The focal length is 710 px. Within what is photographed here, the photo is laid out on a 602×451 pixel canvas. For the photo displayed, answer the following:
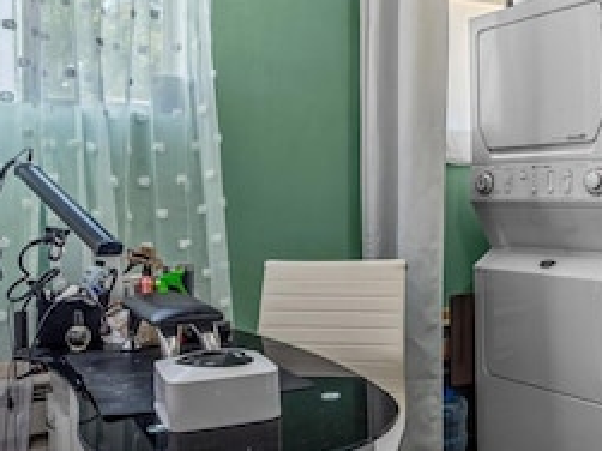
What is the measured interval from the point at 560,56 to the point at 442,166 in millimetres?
619

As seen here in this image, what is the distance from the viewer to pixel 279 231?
9.42ft

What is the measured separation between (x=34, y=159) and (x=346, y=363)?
47.4 inches

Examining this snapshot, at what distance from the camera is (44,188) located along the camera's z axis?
5.87 ft

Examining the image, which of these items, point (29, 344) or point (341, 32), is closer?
point (29, 344)

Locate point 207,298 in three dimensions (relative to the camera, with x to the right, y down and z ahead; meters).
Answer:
(-0.33, 0.26, 2.57)

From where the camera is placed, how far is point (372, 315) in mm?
2431

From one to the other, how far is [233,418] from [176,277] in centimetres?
92

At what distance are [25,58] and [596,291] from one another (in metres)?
2.06

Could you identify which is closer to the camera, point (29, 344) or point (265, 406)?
point (265, 406)

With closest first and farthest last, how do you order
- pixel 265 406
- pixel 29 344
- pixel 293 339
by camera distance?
pixel 265 406, pixel 29 344, pixel 293 339

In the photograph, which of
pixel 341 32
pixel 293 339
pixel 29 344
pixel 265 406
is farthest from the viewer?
pixel 341 32

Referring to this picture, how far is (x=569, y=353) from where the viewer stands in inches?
102

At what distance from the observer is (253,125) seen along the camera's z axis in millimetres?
2782

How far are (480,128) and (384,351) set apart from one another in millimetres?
1156

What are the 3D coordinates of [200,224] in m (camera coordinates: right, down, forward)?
(-0.35, -0.01, 2.55)

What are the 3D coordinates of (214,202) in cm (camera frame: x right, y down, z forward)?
(-30, -8, 254)

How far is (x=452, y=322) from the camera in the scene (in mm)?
3234

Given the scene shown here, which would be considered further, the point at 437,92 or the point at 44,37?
the point at 437,92

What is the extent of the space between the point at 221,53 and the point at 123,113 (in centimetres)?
49

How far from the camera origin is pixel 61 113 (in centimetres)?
232

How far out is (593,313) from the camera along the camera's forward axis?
98.2 inches

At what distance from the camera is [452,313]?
10.7 feet
